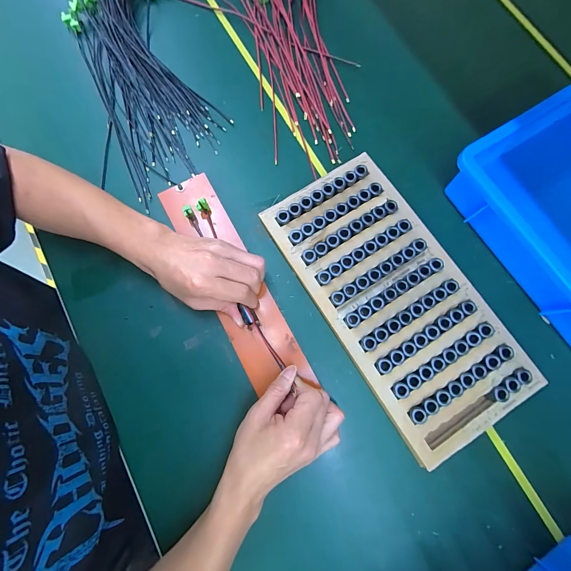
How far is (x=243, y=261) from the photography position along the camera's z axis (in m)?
0.331

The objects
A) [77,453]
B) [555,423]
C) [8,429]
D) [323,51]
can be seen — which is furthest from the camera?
[323,51]

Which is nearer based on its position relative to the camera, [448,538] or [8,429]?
[8,429]

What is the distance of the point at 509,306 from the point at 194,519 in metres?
0.457

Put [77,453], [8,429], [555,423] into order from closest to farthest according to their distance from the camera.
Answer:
1. [8,429]
2. [77,453]
3. [555,423]

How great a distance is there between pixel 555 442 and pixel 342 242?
1.144ft

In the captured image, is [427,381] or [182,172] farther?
[182,172]

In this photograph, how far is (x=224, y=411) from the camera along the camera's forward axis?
0.337 m

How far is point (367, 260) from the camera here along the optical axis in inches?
14.68

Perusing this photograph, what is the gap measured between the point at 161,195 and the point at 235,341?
221mm

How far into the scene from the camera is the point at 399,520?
330 millimetres

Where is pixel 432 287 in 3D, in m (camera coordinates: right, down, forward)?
(0.181, 0.002, 0.363)

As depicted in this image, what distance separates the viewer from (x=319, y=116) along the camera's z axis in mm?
435

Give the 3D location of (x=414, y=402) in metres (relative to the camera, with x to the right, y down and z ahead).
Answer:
(0.145, 0.132, 0.331)

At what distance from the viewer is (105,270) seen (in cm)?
38.2

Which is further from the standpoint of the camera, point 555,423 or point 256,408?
point 555,423

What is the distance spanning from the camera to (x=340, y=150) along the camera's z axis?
43.0 cm

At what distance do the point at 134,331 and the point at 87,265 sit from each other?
0.342 feet

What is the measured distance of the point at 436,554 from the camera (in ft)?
1.050

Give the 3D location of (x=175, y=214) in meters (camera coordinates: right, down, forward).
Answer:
(-0.147, -0.095, 0.394)

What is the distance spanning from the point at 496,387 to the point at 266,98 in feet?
1.626

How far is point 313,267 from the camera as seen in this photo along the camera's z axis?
37.0 centimetres

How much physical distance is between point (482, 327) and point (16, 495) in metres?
0.448
